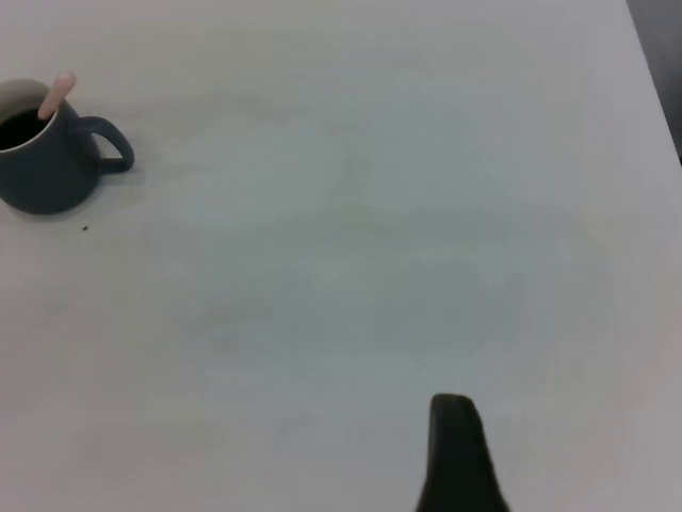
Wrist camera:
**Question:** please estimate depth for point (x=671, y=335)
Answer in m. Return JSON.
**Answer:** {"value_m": 0.504}

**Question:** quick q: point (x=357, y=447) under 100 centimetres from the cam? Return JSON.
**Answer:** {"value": true}

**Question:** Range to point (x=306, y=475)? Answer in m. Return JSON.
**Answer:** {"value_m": 0.456}

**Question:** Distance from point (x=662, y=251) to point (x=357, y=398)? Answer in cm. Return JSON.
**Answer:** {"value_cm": 28.2}

